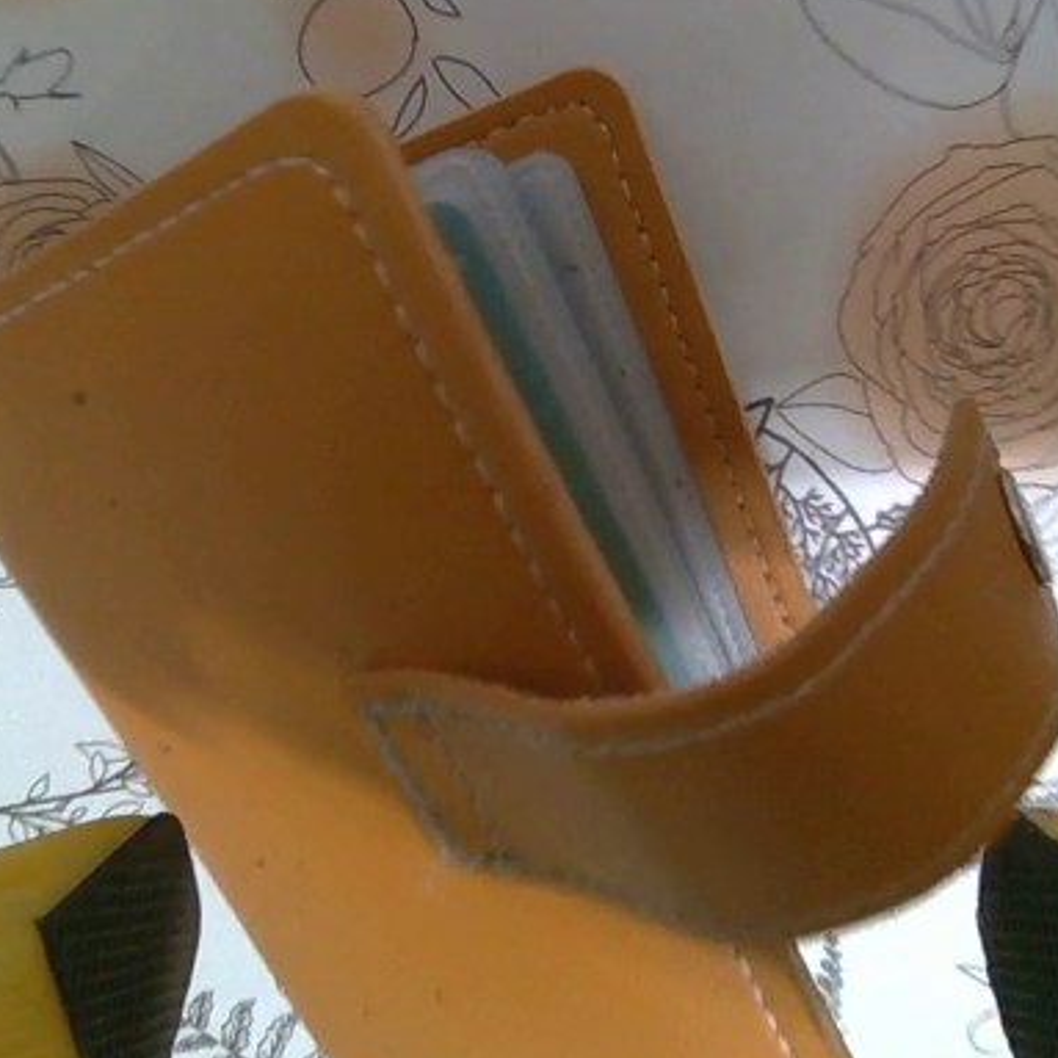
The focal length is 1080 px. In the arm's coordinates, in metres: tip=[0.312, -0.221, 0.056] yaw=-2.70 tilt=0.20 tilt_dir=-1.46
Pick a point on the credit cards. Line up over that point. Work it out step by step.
Credit cards: pixel (598, 454)
Spot straight below the gripper: (560, 661)
Error right in the image ≈ 0.003 m
Error up in the image ≈ 0.030 m
Image right, in the arm's axes = (cos(yaw), sin(yaw)) = (cos(-2.70), sin(-2.70)) = (-0.904, -0.427)
Image up, in the arm's axes = (-sin(yaw), cos(yaw)) = (0.427, -0.904)
Move = error right × image right + error up × image up = 0.003 × (-0.904, -0.427) + 0.030 × (0.427, -0.904) = (0.010, -0.028) m
Target = tip + move = (0.312, -0.221) + (0.010, -0.028) = (0.322, -0.249) m
Distance to move = √(0.010² + (-0.028)²) = 0.030 m
Already lined up (within 0.02 m)? 0.030 ≥ 0.02, so no
